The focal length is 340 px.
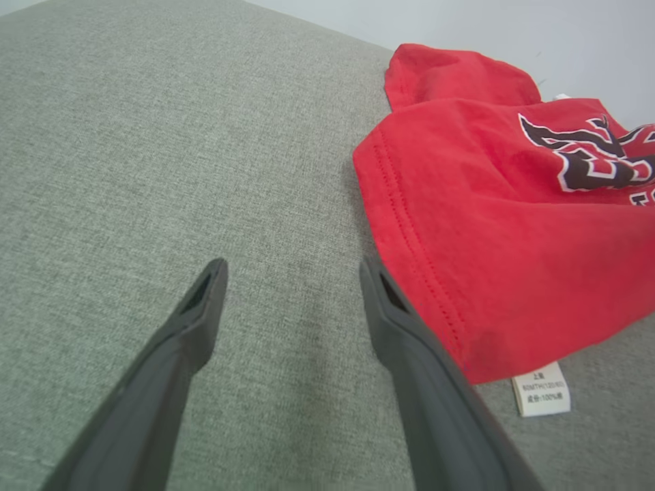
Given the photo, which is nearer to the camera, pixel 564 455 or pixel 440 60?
pixel 564 455

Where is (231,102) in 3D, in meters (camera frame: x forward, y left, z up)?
(0.187, 0.056, 0.083)

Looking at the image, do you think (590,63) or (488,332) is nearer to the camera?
(488,332)

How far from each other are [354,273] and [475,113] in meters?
0.122

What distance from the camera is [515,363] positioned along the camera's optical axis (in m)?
0.132

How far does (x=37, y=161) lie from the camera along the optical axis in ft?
0.423

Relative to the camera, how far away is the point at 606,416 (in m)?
0.148

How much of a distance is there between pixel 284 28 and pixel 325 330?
289 millimetres

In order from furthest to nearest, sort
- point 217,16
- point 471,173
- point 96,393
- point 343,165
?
point 217,16 > point 343,165 > point 471,173 > point 96,393

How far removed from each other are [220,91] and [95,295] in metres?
0.138

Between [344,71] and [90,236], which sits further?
[344,71]

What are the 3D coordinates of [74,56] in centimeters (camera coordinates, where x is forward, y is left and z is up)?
(17.9, 15.3, 11.5)

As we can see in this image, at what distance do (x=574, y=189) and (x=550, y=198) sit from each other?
1.9cm

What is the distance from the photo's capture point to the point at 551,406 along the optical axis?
14.3 cm

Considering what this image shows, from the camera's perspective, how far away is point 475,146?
0.171 meters

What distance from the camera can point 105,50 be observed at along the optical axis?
191 millimetres

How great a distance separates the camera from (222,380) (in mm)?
115

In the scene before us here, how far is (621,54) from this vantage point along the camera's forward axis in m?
0.522

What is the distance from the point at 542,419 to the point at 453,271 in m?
0.069

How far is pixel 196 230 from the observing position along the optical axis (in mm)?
136

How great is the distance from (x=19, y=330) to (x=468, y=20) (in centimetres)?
62.7

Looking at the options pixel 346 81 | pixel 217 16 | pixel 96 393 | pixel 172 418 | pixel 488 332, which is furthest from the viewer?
pixel 217 16

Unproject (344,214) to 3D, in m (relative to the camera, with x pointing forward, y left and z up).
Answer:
(0.163, -0.008, 0.015)
